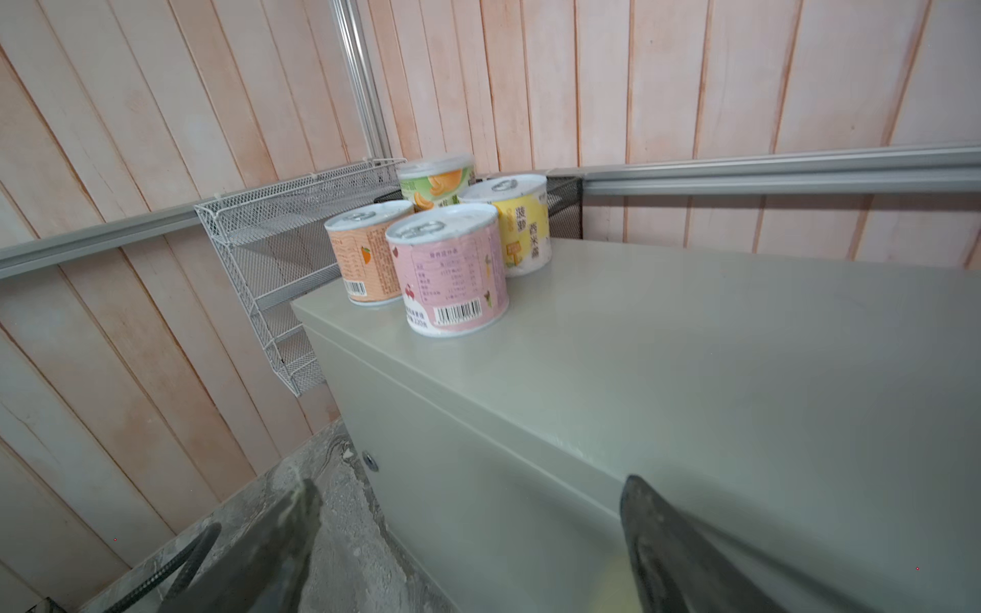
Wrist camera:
**How big is the sideways gap from the hand to the yellow can at (519,194), and which way? Tell me briefly.**
Just about 4.2 centimeters to the right.

**Would the yellow can at (519,194) remain out ahead of the end effector after it moves 10 centimeters forward? Answer yes or no.**
yes

**Up or down, going by the wrist camera, to point the end effector at the yellow can at (519,194)? Tell me briefly.**
Looks like up.

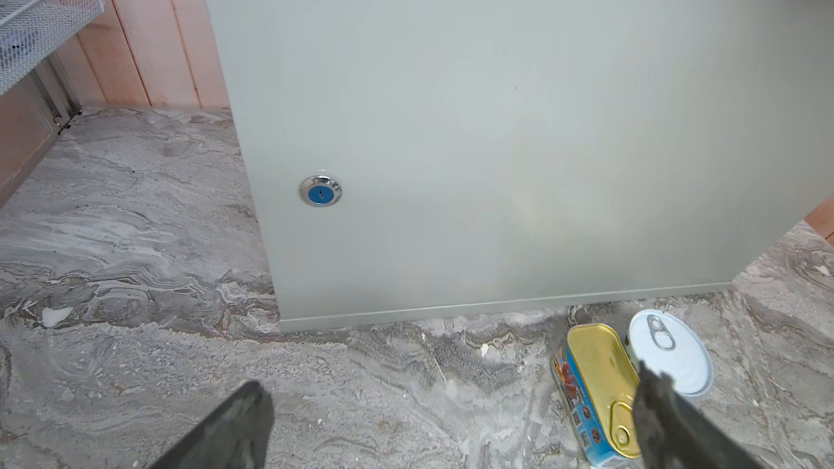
**How big is the sideways gap from the hand to the wide can, and which way? Tell me briefly.**
Just about 13.2 centimeters to the right.

**Would the wide can remain out ahead of the end effector after it moves 10 centimeters forward? Answer yes or no.**
yes

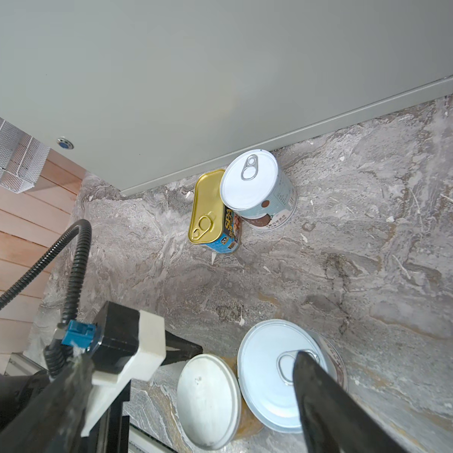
**How big is the sideways gap from the hand to the white lid at (251,173), and which way? Tell me briefly.**
Just about 7.6 centimeters to the right.

**Would the white lid at (251,173) remain out ahead of the end effector after it moves 10 centimeters forward? Answer yes or no.**
yes

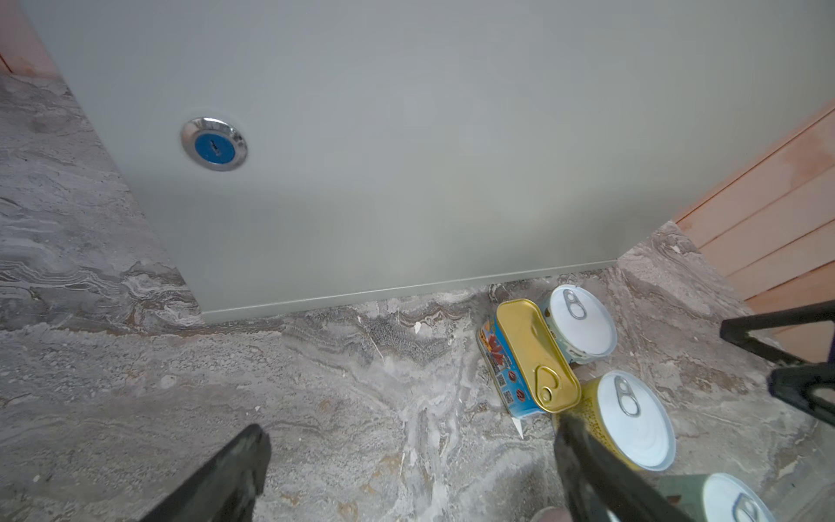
**How big is the sideways gap from the hand to the gold oblong tin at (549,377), and which way? Tell me briefly.**
Just about 13.2 centimeters to the right.

**Would the gold oblong tin remain out ahead of the end effector after it moves 30 centimeters forward? Answer yes or no.**
no

